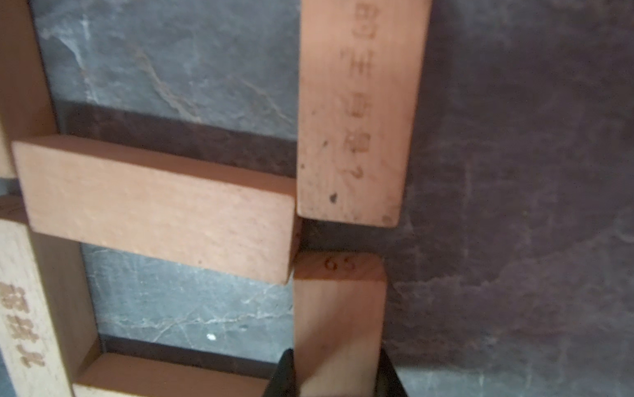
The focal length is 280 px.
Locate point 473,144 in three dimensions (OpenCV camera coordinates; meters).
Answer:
(0.041, -0.013, 0.070)

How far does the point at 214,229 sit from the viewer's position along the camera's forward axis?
2.90 inches

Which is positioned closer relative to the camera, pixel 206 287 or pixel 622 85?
pixel 622 85

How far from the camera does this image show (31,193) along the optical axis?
79 millimetres

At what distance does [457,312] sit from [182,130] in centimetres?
9.9

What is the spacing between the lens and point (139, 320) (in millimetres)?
108

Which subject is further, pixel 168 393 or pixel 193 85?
pixel 168 393

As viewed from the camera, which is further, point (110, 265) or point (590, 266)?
point (110, 265)

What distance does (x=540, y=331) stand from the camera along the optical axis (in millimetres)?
82

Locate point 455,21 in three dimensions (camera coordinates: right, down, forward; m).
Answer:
(0.032, -0.038, 0.064)

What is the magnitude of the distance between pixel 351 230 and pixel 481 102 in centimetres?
4.6

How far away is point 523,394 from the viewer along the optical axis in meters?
0.090

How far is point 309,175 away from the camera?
66mm

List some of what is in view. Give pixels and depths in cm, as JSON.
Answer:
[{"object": "light-tan wooden plank", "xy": [338, 306], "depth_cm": 7.4}]

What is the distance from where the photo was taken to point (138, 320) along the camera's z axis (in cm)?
10.8

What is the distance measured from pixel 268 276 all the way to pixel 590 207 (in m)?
0.088

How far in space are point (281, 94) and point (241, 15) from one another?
0.063ft

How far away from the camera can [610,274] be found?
74 millimetres
